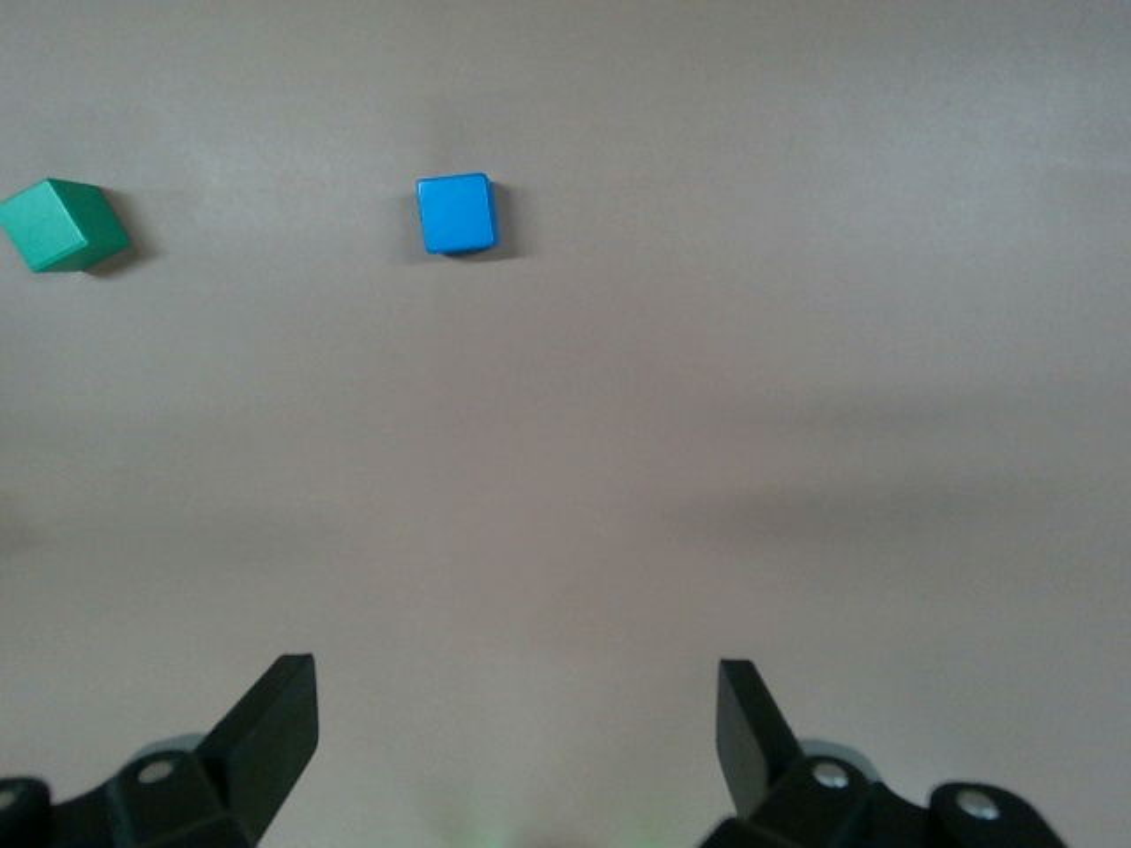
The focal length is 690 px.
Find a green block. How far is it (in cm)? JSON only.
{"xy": [60, 221], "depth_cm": 47.0}
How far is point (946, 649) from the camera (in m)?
0.60
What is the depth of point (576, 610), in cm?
59.5
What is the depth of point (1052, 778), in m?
0.64
